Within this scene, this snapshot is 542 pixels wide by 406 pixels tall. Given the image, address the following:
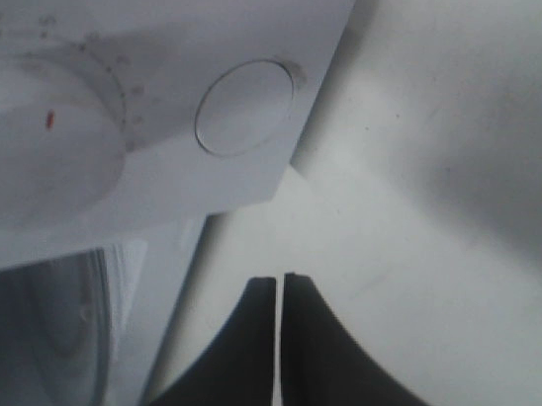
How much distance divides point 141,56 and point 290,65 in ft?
0.156

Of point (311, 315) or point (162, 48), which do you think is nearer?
point (311, 315)

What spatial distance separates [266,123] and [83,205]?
0.064 m

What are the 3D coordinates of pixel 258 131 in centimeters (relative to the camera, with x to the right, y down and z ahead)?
(-0.4, -2.3, 15.9)

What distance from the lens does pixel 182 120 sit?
138mm

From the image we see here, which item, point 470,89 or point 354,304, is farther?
point 354,304

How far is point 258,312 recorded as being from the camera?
0.319ft

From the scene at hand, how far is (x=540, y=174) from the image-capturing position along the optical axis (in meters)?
0.129

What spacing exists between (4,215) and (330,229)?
4.72 inches

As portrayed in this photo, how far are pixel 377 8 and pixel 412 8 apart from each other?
1.4cm

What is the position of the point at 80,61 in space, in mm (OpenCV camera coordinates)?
(-42, -31, 110)

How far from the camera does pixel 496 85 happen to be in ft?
0.438

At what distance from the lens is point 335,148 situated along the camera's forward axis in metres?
0.186

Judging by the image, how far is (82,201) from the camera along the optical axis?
0.382 feet

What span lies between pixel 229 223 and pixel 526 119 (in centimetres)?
15.6

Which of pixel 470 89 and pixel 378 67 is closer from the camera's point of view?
pixel 470 89

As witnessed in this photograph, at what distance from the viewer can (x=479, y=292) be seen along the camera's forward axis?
14.9 centimetres

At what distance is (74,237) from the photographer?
0.146 m

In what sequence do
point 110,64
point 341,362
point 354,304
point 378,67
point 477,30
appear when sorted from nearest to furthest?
1. point 341,362
2. point 110,64
3. point 477,30
4. point 378,67
5. point 354,304

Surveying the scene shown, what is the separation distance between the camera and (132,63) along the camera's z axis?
117 mm

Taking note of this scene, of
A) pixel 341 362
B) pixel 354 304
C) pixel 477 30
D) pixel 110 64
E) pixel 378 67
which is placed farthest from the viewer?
pixel 354 304

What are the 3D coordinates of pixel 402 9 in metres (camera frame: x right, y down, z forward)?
(0.041, -0.061, 0.153)

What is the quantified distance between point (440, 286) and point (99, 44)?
0.122 metres
